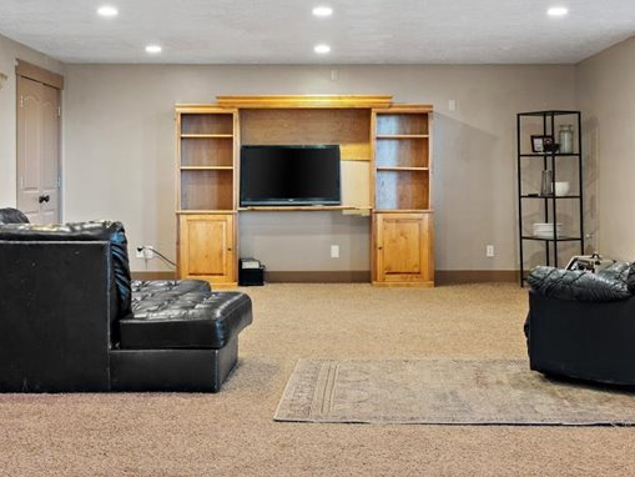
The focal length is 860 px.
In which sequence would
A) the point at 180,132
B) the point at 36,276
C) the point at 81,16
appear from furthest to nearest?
the point at 180,132 → the point at 81,16 → the point at 36,276

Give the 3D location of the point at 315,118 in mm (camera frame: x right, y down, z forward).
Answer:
(-25, -1339, 9478)

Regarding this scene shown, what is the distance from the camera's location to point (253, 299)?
827cm

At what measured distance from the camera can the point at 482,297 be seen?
834cm

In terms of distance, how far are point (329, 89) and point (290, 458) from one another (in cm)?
644

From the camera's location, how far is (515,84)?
9.50 metres

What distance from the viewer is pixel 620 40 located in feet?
25.9

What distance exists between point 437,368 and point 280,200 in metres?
4.38

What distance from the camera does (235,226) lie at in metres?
9.05

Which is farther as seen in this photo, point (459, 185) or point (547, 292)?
point (459, 185)

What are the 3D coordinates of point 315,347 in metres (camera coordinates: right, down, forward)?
(-0.01, 0.73, 5.88)

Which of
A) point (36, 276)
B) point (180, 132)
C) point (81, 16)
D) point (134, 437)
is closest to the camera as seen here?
point (134, 437)

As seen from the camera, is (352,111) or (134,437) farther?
(352,111)

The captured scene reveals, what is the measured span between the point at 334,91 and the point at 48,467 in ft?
21.7

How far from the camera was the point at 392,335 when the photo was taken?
6357 mm

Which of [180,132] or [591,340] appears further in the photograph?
[180,132]

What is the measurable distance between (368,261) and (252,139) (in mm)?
1858

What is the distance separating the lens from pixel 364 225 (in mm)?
9517

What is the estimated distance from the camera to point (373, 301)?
26.5 ft

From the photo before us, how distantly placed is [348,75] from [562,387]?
5511mm

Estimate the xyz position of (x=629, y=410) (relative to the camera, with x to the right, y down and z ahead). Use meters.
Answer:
(1.49, 0.81, 4.19)

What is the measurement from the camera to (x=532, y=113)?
368 inches

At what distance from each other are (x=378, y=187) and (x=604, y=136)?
2428 millimetres
